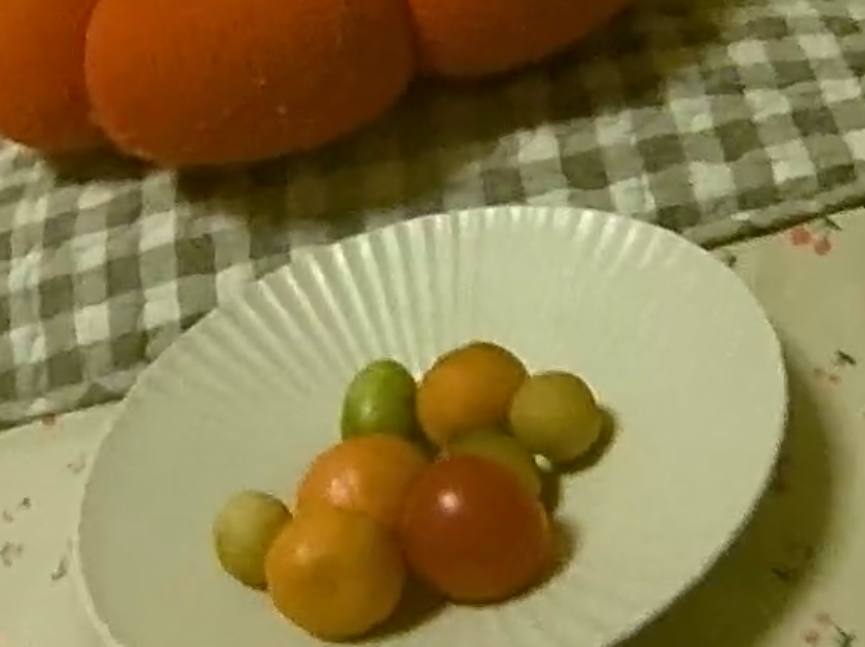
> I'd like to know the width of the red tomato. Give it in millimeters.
38 millimetres
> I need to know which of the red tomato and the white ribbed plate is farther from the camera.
the white ribbed plate
